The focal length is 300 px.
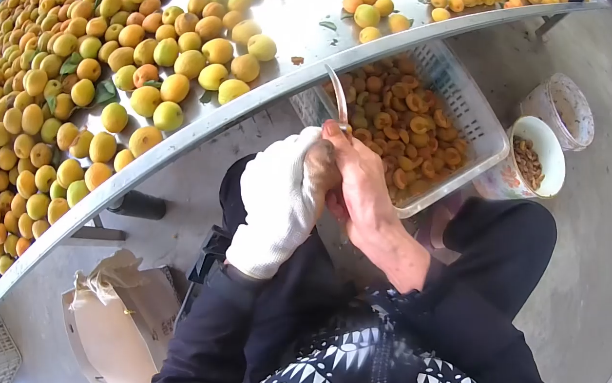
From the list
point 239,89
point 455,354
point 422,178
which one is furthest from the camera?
point 422,178

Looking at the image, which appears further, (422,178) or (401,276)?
(422,178)

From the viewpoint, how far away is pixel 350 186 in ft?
0.873

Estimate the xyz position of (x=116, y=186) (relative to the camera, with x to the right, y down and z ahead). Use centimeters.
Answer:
(-25.0, -1.3, 34.0)

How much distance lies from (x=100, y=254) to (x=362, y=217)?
95.0cm

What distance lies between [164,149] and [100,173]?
0.395 feet

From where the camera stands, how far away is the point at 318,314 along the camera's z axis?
0.390 m

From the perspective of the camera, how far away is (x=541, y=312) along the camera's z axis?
0.760 meters

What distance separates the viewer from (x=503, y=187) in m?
0.685

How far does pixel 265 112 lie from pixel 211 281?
647mm

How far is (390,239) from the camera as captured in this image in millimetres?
261

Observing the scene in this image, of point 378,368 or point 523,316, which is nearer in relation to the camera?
point 378,368

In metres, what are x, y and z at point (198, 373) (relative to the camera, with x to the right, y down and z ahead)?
(-0.111, 0.182, 0.250)

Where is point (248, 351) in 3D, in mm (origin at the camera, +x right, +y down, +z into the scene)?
(-86, 233, 393)

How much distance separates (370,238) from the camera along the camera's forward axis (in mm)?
267

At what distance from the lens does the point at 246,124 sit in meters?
0.830

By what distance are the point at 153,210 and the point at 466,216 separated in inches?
29.93

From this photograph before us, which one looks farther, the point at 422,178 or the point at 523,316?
the point at 523,316

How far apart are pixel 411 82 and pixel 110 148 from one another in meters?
0.683

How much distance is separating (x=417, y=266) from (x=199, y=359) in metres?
0.235

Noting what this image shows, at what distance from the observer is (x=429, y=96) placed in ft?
2.327

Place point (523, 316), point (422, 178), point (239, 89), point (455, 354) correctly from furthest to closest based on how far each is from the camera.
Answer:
1. point (523, 316)
2. point (422, 178)
3. point (239, 89)
4. point (455, 354)

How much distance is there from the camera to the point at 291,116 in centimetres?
83.6
